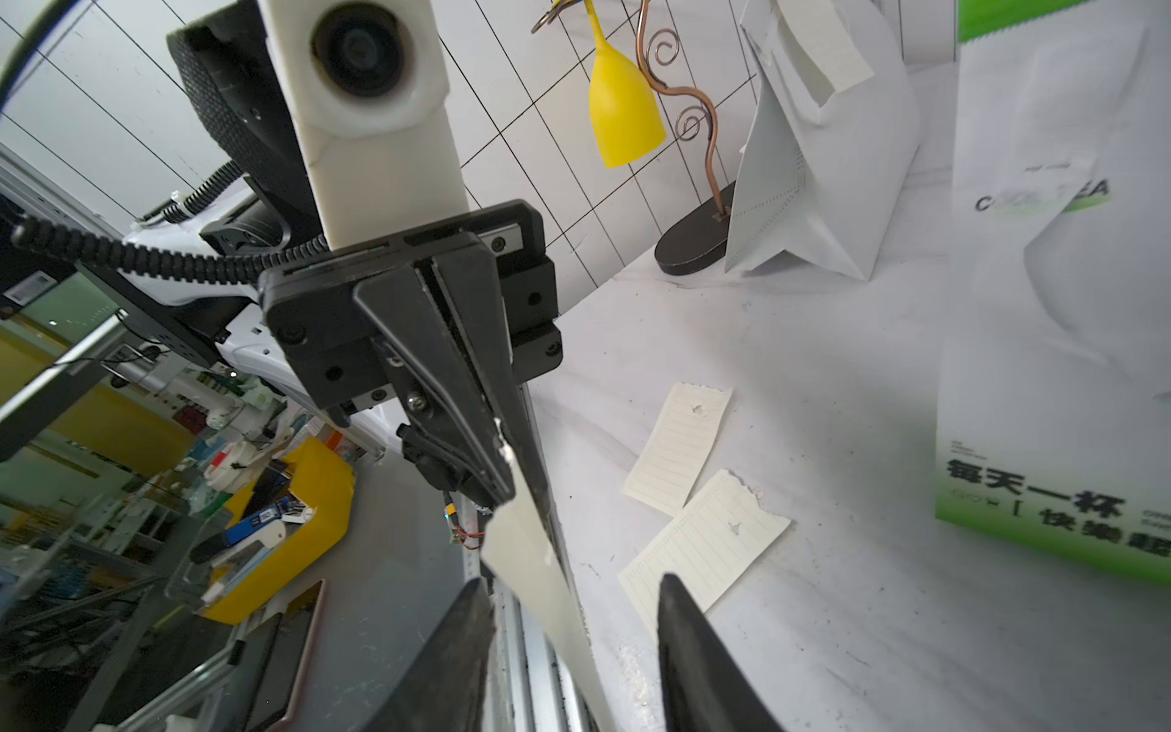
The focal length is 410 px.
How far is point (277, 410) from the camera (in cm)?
117.9
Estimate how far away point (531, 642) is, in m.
0.363
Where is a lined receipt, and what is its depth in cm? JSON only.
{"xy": [673, 459], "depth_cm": 39.6}
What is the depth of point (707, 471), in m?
0.370
